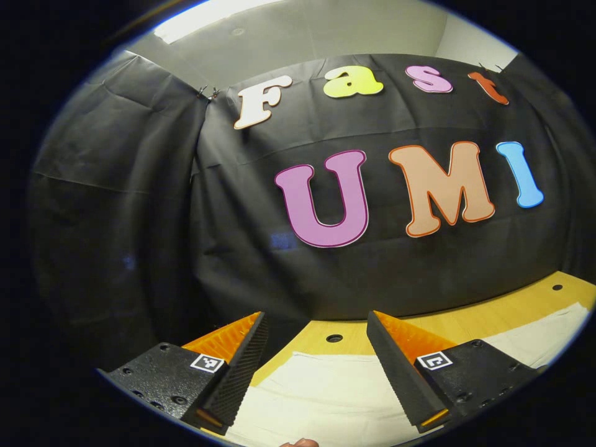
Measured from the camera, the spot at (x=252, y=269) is 686 millimeters away.
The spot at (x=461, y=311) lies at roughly 417 millimeters from the camera.
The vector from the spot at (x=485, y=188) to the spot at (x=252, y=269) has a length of 850 millimeters.
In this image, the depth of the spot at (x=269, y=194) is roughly 651 millimeters.
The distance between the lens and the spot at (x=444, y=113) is 433 millimeters.
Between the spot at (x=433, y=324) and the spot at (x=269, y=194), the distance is 716 millimeters.
